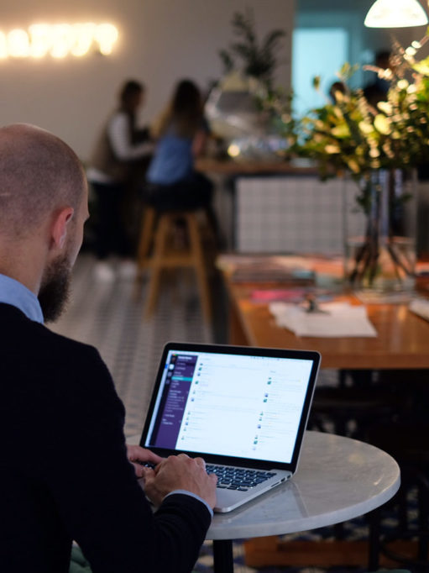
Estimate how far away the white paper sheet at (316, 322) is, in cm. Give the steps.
Edges: (274, 320), (370, 320)
Actual size ≈ 30.0 cm
Apparent size = 370 - 274 = 96 px
Focal length ≈ 1020 px
Distance = focal length * actual size / apparent size = 1020 * 30.0 / 96 = 318.8 cm
